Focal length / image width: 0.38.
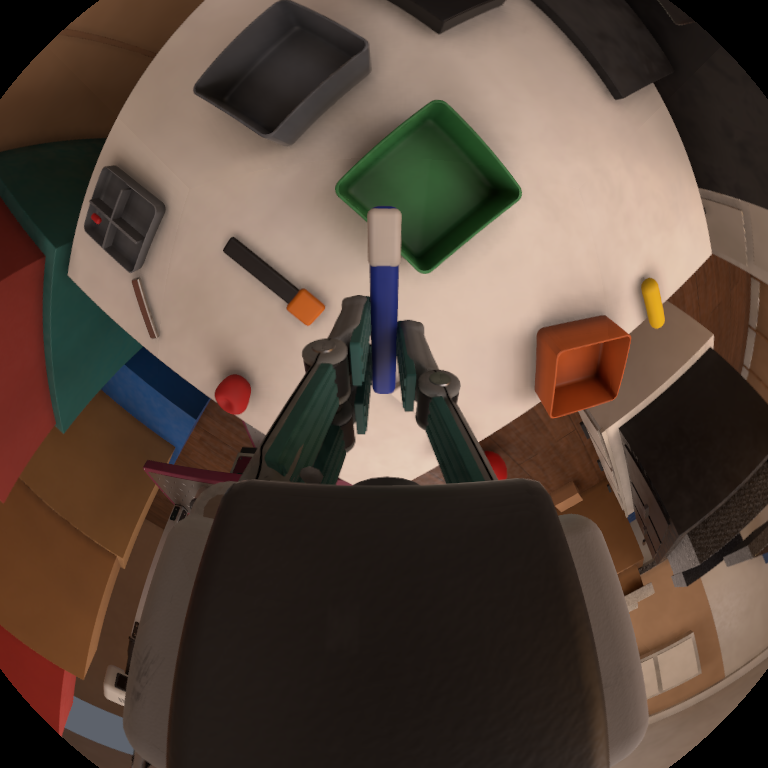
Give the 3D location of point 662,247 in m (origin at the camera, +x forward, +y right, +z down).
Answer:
(0.235, 0.392, -0.192)

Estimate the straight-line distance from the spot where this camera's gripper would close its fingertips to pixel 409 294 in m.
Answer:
0.195

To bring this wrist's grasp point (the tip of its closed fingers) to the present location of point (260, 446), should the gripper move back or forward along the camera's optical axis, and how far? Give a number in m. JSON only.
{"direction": "back", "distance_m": 0.074}

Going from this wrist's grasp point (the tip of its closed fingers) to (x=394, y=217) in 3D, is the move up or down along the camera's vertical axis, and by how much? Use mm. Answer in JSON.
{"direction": "up", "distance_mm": 53}

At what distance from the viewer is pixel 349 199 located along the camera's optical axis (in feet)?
0.686

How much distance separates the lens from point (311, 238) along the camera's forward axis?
0.872 feet

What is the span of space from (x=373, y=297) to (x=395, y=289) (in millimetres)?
11

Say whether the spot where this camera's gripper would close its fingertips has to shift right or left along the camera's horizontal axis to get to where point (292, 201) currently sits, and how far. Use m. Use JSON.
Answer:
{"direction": "left", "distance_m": 0.092}

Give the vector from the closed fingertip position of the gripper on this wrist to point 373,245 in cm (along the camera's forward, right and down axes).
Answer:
(-2.2, -0.4, -4.3)

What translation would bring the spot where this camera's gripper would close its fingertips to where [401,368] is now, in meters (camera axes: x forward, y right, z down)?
(-0.013, 0.007, 0.008)

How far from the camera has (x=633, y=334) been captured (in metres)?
0.972

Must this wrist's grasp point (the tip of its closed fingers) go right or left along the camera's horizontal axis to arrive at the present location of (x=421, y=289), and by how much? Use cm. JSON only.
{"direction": "right", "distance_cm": 4.1}

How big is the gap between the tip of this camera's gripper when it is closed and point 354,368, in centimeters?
3.4

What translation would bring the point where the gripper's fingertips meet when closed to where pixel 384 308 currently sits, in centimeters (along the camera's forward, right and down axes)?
(-0.4, 0.0, -2.0)

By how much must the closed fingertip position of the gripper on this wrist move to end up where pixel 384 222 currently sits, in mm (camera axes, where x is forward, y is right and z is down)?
(-28, 0, -51)

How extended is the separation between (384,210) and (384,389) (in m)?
0.091

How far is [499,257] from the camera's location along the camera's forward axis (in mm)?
276

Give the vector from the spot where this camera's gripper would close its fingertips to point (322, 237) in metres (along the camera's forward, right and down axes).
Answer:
(0.134, -0.063, -0.136)

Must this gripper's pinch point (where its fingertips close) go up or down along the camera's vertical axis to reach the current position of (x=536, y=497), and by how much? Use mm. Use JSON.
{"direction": "down", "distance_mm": 24}
